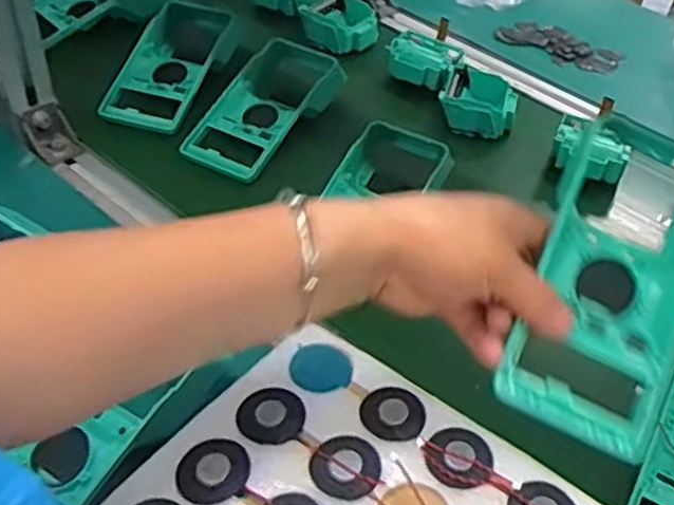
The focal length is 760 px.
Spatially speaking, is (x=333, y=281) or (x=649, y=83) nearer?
(x=333, y=281)

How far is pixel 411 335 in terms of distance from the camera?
2.050 feet

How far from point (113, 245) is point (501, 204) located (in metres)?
0.181

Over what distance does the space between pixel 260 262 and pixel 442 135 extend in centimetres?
50.9

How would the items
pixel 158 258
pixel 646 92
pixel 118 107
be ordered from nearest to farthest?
1. pixel 158 258
2. pixel 118 107
3. pixel 646 92

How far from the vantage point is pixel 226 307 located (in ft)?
1.106

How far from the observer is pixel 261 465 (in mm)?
390

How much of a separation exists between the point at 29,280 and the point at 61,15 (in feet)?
2.306

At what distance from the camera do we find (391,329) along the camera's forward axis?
2.042 ft

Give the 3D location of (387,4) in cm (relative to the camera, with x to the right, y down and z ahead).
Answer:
(7.0, -33.6, 99.1)

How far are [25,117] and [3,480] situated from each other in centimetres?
51.4

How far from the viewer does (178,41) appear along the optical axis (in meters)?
0.907

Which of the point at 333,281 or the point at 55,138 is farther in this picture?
the point at 55,138

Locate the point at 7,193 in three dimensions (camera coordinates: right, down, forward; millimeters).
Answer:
(-298, -58, 730)

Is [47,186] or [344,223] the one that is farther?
[47,186]

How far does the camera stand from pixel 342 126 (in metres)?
0.815

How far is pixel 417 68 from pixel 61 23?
1.376 ft

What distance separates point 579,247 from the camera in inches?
15.98

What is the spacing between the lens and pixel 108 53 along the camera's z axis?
84.9 cm

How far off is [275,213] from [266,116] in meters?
0.446

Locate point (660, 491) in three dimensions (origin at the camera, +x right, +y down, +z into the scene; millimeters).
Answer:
(210, 153, 488)

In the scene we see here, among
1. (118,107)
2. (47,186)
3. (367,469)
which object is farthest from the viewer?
(118,107)

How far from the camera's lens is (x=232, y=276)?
0.335 metres
